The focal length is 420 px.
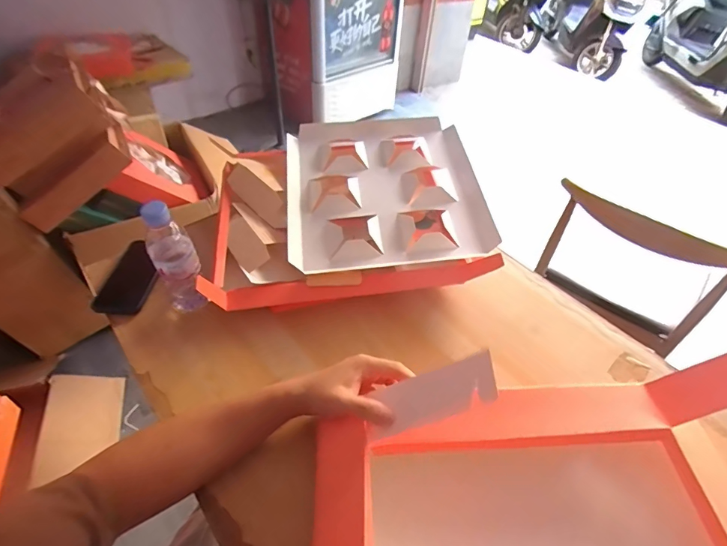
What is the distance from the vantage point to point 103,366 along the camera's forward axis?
1.38m

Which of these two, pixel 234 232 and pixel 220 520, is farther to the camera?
pixel 234 232

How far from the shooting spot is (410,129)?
885 mm

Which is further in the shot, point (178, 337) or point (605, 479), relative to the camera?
point (178, 337)

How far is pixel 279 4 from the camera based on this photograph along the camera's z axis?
7.467 ft

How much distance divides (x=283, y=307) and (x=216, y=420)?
21.2 centimetres

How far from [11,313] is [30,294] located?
92 mm

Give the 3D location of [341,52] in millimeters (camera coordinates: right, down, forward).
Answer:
(-127, -1267, 2432)

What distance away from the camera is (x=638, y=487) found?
0.45 m

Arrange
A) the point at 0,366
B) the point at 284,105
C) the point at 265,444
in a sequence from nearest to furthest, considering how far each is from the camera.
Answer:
1. the point at 265,444
2. the point at 0,366
3. the point at 284,105

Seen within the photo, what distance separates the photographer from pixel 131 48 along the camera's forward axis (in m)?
1.78

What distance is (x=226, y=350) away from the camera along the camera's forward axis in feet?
1.97

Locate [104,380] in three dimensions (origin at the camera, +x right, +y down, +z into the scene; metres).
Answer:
(-0.783, 0.325, 1.277)

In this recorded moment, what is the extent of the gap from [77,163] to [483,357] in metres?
1.17

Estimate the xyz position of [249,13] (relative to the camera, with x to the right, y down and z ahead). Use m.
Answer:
(-0.604, -1.380, 2.244)

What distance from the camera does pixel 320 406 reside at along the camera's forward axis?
0.47 metres

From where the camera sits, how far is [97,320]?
4.455 ft

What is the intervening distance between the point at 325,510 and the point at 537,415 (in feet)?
0.87

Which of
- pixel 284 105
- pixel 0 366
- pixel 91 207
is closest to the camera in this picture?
pixel 91 207

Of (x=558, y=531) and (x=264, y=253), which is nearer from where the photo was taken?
(x=558, y=531)

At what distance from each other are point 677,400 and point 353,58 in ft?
8.28

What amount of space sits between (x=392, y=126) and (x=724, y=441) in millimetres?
741

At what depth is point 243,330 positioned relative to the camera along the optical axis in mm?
619
